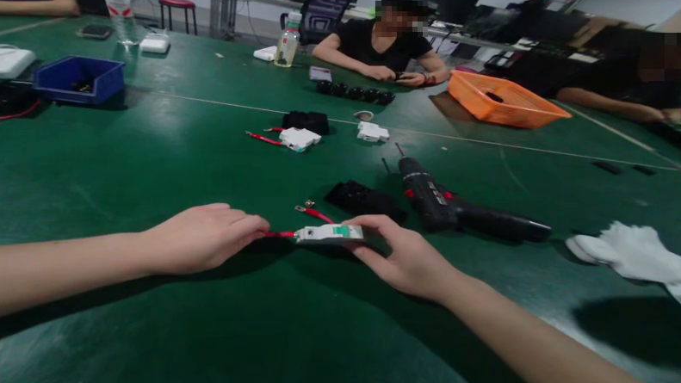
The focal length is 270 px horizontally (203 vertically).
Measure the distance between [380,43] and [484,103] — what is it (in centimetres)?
58.1

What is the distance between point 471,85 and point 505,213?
2.324 feet

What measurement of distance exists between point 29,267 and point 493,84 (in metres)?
1.32

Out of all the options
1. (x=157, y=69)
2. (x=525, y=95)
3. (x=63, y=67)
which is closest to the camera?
(x=63, y=67)

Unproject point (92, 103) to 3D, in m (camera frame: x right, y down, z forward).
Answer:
(-0.456, -0.207, 0.389)

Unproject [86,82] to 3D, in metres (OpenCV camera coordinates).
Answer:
(-0.525, -0.294, 0.424)

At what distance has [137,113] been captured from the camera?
43.8cm

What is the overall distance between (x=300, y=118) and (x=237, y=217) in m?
0.36

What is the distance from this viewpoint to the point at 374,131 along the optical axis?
2.032 feet

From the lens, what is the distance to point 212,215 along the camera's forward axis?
0.28 meters

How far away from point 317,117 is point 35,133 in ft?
1.67

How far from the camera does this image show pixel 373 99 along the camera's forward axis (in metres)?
0.78

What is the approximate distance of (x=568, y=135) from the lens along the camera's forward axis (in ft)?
3.43

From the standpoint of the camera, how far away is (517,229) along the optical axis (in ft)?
1.58

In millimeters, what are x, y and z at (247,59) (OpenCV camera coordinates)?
(-306, -590, 785)

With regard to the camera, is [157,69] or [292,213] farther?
[157,69]

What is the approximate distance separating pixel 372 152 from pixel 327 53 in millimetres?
714

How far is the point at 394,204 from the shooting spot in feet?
1.48

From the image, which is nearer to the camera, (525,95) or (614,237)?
(614,237)

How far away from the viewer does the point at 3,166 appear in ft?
0.92

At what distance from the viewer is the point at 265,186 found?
1.315ft

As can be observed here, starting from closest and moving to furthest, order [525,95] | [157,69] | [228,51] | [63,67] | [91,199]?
1. [91,199]
2. [63,67]
3. [157,69]
4. [228,51]
5. [525,95]

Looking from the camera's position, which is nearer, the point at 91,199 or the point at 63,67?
the point at 91,199
